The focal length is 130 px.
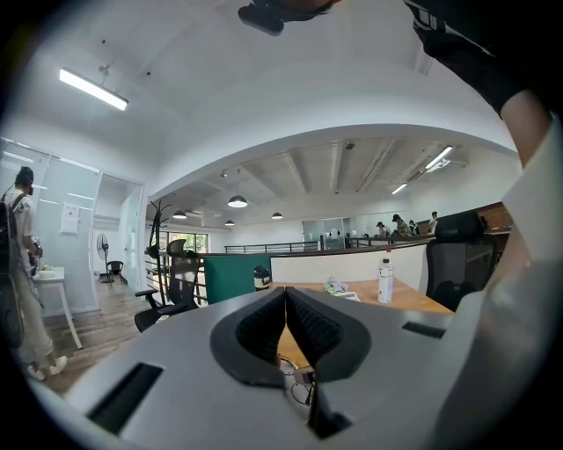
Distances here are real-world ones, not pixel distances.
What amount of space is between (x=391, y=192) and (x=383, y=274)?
6116 mm

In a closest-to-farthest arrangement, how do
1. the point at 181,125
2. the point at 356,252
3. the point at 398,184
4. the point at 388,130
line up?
the point at 356,252
the point at 388,130
the point at 181,125
the point at 398,184

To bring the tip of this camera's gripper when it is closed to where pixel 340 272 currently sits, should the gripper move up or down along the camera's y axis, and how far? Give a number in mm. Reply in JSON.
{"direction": "down", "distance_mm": 299}

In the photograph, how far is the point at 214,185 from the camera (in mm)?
4203

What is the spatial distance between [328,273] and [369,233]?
5.022 m

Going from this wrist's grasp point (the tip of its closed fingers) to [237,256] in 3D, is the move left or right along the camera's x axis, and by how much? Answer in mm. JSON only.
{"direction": "left", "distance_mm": 381}

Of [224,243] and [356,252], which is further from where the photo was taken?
[224,243]

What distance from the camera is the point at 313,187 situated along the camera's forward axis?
5.149m

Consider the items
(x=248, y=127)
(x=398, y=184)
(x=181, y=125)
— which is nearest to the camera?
(x=248, y=127)

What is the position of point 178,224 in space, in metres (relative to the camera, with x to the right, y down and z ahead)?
(-3.910, 0.031, 4.251)

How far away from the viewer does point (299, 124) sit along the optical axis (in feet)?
3.765

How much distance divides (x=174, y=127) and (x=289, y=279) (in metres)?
3.428

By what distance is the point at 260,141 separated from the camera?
49.56 inches

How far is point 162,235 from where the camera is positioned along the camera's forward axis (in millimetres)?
4029

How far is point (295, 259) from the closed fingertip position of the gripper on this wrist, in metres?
0.893

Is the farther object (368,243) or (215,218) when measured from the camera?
(215,218)

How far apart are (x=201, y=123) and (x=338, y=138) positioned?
2170 mm

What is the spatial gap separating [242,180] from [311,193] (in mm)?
2917

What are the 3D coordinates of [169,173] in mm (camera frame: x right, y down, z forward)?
(-1961, -878, 1815)

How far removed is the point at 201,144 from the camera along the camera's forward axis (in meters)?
1.601

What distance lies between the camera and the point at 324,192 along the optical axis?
17.715ft

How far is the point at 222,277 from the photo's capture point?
1.073 metres

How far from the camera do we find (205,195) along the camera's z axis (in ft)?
15.712

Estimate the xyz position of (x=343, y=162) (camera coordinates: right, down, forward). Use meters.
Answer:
(1.865, -1.868, 3.576)

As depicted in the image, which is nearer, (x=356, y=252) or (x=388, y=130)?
(x=356, y=252)

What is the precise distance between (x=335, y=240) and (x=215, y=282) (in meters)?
4.899

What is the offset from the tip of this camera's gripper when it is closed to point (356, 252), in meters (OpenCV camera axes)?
(0.520, 0.151, 0.739)
